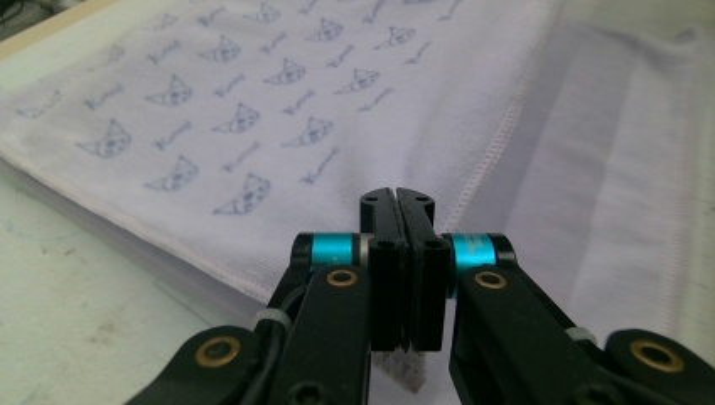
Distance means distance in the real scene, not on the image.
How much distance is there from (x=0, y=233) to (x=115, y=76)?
0.137 metres

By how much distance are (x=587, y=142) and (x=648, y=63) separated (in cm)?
11.5

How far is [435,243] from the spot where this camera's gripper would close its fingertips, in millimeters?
30

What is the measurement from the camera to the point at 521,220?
203 millimetres

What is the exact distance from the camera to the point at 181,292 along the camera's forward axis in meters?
0.181

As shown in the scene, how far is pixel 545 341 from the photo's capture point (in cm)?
5.6

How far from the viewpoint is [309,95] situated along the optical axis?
255 mm

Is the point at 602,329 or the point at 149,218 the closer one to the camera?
the point at 602,329

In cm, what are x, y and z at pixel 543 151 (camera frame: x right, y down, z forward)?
(11.8, -3.3, 23.2)

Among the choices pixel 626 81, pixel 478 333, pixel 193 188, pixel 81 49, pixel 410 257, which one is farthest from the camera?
pixel 81 49

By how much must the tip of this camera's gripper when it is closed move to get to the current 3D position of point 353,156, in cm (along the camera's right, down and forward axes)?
(-1.2, -3.4, 9.9)

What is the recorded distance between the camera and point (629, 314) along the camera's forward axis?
0.171m

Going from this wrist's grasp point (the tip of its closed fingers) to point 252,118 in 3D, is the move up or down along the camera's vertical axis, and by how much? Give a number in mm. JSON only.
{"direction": "up", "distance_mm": 63}

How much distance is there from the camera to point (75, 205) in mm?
213

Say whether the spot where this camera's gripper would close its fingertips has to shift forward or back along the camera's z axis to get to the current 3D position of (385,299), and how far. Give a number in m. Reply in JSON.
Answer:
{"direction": "back", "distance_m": 0.029}

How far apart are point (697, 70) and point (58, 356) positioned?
0.444m

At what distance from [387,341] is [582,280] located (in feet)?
0.470

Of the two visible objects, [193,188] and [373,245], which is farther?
[193,188]

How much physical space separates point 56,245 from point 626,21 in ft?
1.495

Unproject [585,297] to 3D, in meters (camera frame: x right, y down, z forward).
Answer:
(0.111, 0.046, 0.176)

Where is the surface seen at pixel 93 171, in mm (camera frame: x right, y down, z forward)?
(-158, -19, 217)

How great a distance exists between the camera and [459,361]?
0.247 ft

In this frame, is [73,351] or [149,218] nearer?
[73,351]

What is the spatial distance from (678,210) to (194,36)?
0.364 metres

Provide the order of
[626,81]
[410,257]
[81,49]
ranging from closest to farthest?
[410,257], [626,81], [81,49]

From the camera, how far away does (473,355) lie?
2.82 inches

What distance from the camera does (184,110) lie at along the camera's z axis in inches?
9.89
